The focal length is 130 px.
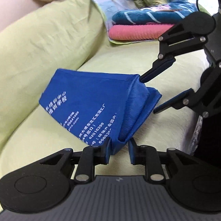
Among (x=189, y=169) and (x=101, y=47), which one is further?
(x=101, y=47)

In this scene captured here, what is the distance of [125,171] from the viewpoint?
178mm

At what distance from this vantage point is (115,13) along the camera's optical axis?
0.645 meters

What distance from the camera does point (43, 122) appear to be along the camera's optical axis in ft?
1.317

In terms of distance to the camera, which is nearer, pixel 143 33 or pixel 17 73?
pixel 17 73

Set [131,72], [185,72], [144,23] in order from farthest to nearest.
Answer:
1. [144,23]
2. [131,72]
3. [185,72]

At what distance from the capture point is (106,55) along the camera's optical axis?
23.78 inches

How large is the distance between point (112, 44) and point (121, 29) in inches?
4.96

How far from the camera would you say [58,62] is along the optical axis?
54.0 centimetres

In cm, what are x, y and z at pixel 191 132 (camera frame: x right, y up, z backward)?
(14.5, -4.0, -19.2)

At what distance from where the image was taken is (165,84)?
0.902ft

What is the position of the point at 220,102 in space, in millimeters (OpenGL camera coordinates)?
(116, 9, -97)

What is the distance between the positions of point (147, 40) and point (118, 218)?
0.701m

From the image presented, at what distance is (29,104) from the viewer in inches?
19.88

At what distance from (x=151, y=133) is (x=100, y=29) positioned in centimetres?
68.8

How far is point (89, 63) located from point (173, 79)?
0.476m

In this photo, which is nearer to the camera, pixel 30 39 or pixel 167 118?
pixel 167 118

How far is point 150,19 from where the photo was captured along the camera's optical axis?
1.591 ft

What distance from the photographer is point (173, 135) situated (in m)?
0.185

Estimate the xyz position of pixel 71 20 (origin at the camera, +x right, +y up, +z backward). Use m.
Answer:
(-0.212, 0.457, -0.508)

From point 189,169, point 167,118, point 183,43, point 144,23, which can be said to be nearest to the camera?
point 189,169

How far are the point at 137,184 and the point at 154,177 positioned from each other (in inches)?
0.41

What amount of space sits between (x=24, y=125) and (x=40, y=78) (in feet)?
0.743
